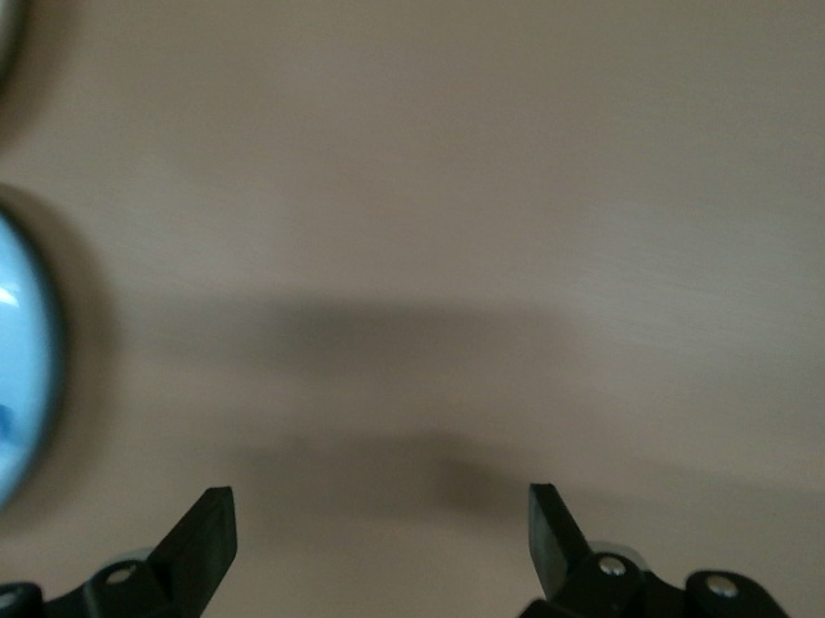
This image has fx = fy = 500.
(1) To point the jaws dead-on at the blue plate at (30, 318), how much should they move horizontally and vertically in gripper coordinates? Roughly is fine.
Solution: Move 18 cm left and 5 cm up.
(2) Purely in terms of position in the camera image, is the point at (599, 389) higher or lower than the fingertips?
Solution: The point at (599, 389) is higher in the camera image.
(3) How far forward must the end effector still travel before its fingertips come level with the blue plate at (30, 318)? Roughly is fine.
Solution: It's 9 cm.
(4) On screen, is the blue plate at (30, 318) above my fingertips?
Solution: Yes.
